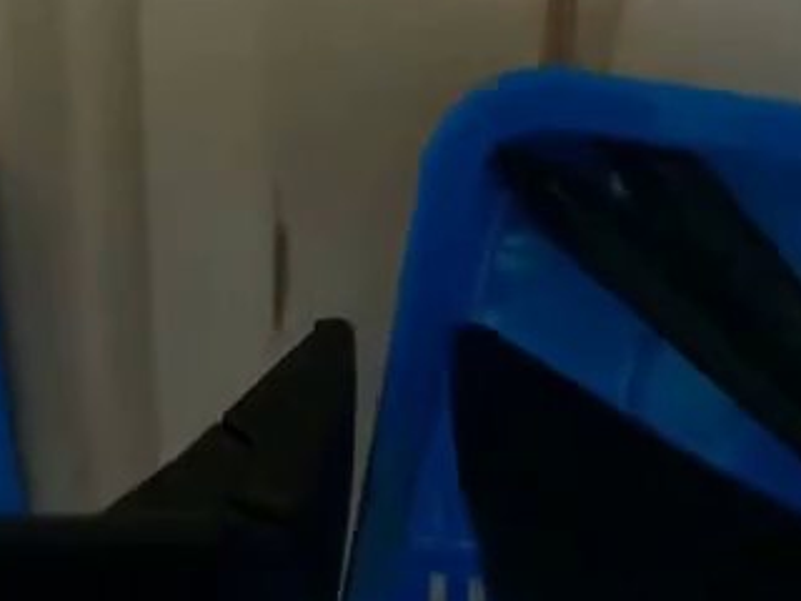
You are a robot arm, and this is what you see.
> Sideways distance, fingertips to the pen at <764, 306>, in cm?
5.2 right
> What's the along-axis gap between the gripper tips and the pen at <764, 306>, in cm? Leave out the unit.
1.1
